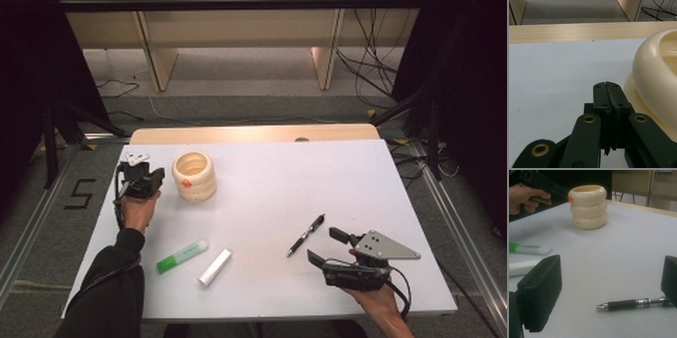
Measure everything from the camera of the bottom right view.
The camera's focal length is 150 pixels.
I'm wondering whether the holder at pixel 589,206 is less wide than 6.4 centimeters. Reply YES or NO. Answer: NO
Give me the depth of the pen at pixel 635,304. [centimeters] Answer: Roughly 20.7 centimeters.
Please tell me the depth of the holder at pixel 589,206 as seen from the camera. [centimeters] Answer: I'd say 38.6 centimeters.
